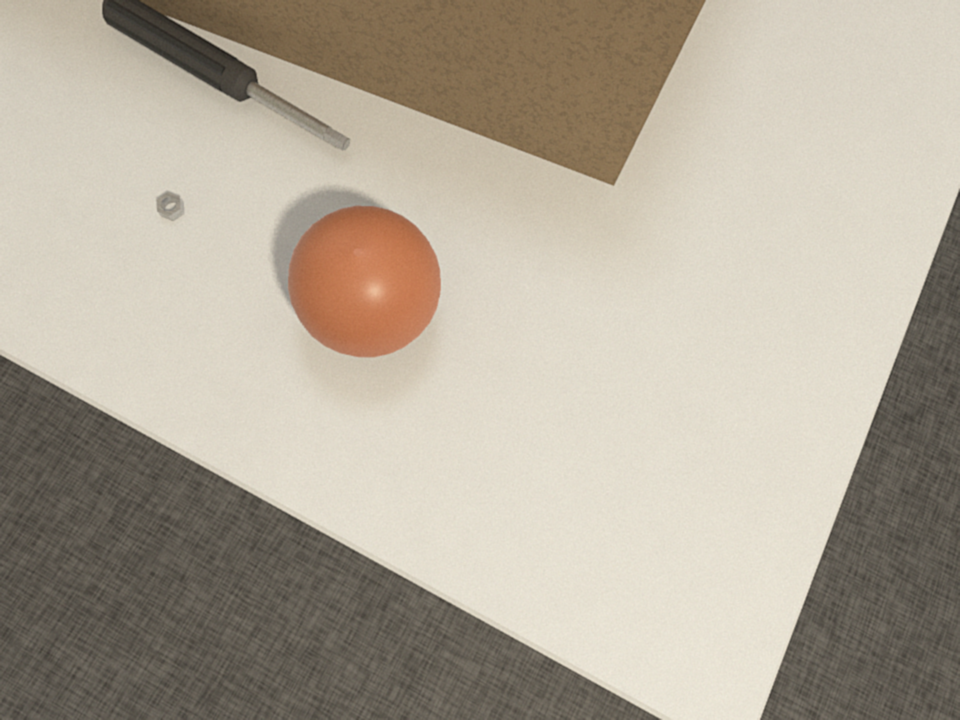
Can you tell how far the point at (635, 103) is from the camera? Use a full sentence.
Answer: The point at (635, 103) has a depth from the camera of 26.3 cm.
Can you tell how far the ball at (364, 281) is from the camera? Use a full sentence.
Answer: The ball at (364, 281) has a depth from the camera of 24.2 cm.
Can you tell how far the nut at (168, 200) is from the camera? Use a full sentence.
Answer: The nut at (168, 200) has a depth from the camera of 30.1 cm.
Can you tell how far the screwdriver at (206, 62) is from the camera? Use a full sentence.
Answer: The screwdriver at (206, 62) has a depth from the camera of 30.3 cm.
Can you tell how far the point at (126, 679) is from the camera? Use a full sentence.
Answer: The point at (126, 679) has a depth from the camera of 106.5 cm.
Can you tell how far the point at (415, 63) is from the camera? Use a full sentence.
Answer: The point at (415, 63) has a depth from the camera of 29.0 cm.
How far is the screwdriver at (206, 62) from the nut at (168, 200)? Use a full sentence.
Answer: The segment joining the screwdriver at (206, 62) and the nut at (168, 200) has a length of 6.1 cm.
